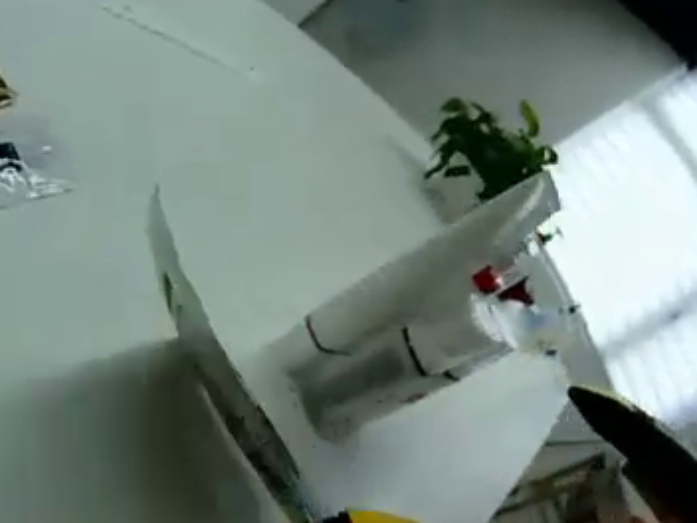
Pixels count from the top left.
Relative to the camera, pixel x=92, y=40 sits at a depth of 28 centimetres.
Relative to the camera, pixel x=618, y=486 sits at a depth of 152 centimetres.
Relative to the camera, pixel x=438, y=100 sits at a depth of 273 centimetres.
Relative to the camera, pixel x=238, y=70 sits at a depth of 49 centimetres.
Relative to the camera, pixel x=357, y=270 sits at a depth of 42 centimetres.
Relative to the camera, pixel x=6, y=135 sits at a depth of 17 centimetres.
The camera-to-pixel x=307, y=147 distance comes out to 51 centimetres.
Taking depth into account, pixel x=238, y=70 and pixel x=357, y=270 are 31 centimetres apart.
